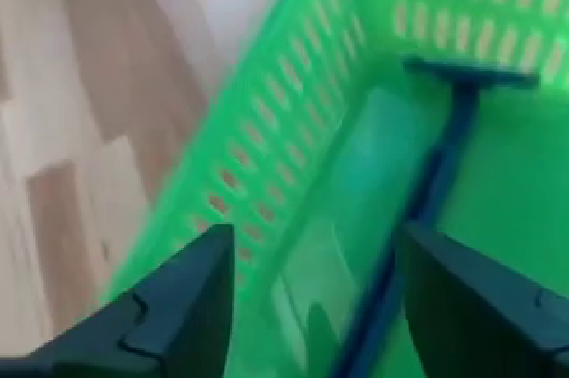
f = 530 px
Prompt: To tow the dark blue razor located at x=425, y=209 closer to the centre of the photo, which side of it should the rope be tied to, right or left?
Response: left

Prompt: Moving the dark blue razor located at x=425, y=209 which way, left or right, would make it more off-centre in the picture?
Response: right

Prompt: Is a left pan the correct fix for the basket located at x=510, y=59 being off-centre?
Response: no

